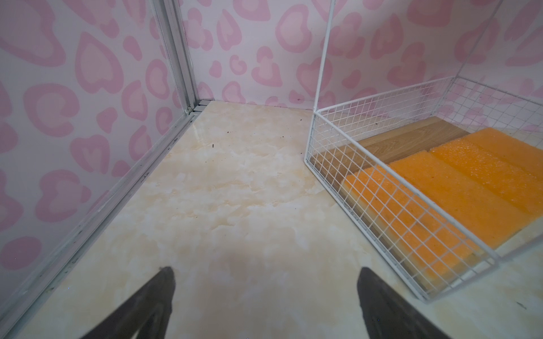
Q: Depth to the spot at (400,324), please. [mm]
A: 65
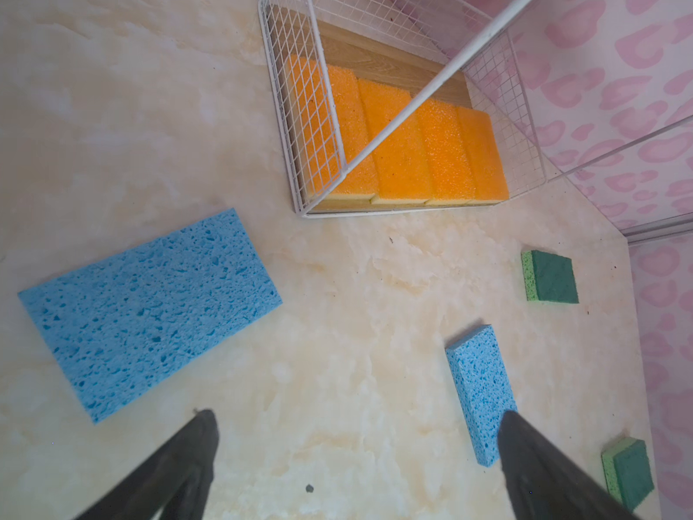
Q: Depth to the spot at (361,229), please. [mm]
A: 294
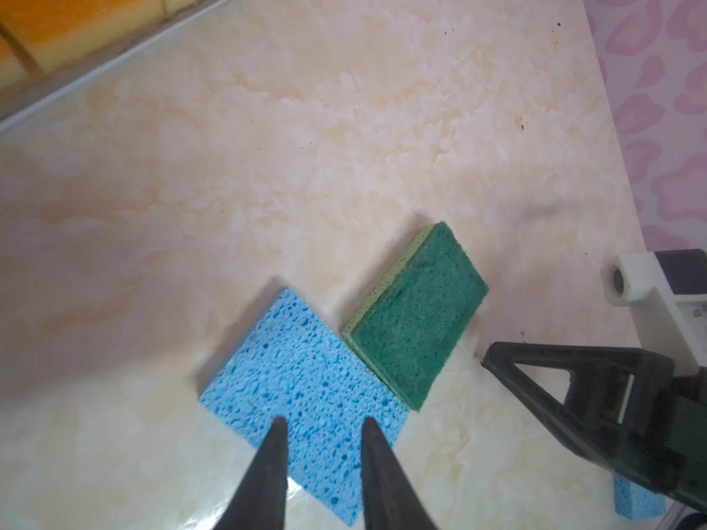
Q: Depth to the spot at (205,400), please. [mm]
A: 146
